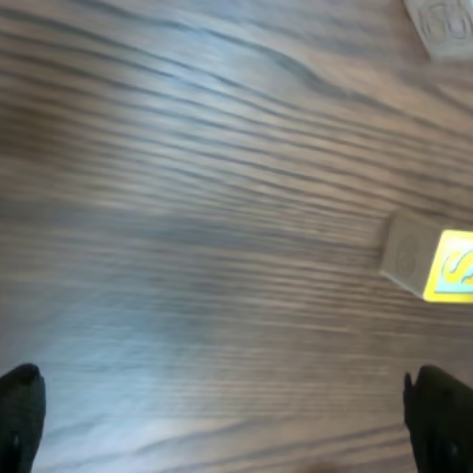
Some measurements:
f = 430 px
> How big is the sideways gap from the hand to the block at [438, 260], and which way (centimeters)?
Right: 8.3 cm
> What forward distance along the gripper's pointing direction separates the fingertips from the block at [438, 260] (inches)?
About 2.8 in
